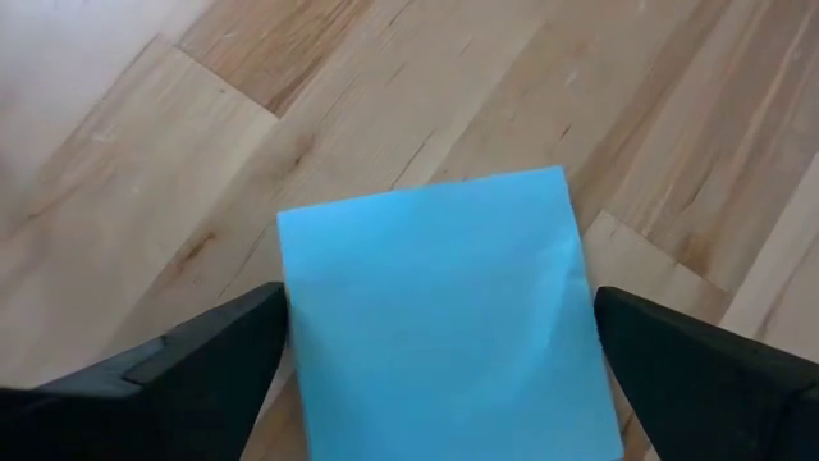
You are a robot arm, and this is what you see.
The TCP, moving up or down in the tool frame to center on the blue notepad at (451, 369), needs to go 0.2 inches down.
